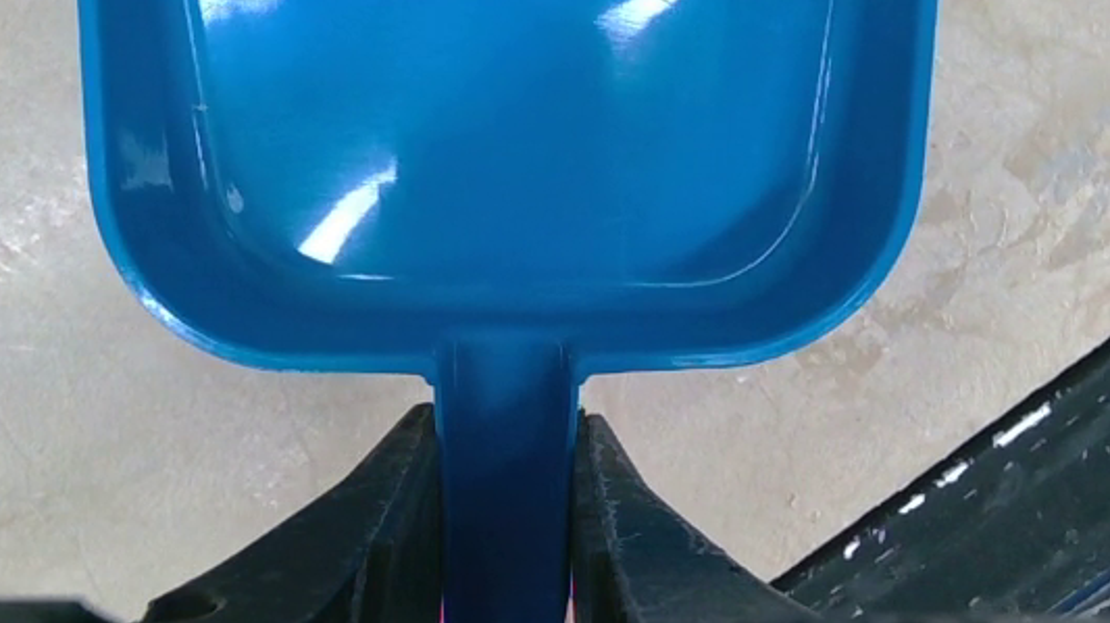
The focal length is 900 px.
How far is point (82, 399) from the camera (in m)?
0.206
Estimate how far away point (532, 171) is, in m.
0.141
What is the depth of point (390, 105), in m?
0.139
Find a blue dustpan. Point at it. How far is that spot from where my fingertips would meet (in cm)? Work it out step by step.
Where the fingertips would meet: at (509, 428), depth ≈ 14.8 cm
Blue dustpan: at (509, 17), depth ≈ 13.7 cm
Forward = object depth − fingertip depth = 13.7 − 14.8 = -1.1 cm
Right of the fingertips ≈ 0.1 cm
Down from the fingertips ≈ -6.5 cm
Total distance = √(forward² + right² + down²) = √((-1.1)² + 0.1² + (-6.5)²) = 6.6 cm
